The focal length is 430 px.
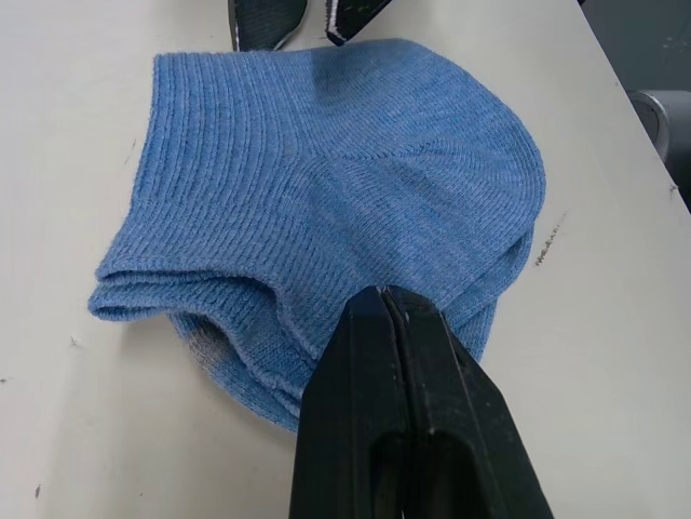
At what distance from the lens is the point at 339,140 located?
0.117 m

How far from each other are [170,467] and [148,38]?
14.3cm

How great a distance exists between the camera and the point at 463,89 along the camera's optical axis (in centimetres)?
12.5

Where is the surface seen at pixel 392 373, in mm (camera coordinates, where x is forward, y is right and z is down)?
(63, 7, 17)

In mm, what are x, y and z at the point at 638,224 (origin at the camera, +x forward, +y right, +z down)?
(113, 78, -9)

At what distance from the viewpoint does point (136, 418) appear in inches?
3.50

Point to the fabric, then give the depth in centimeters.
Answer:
(325, 207), 10.4 centimeters

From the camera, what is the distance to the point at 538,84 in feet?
0.455

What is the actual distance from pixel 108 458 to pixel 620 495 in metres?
0.103

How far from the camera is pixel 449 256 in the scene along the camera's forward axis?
100 millimetres

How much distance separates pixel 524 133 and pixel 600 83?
0.147 feet

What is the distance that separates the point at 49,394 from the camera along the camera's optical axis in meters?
0.092

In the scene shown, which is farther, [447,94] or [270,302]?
[447,94]

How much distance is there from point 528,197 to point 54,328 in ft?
0.396

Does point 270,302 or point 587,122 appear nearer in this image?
point 270,302

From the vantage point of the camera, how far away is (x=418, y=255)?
0.100 metres

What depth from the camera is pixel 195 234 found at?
91 mm

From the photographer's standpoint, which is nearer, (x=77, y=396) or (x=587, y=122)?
(x=77, y=396)
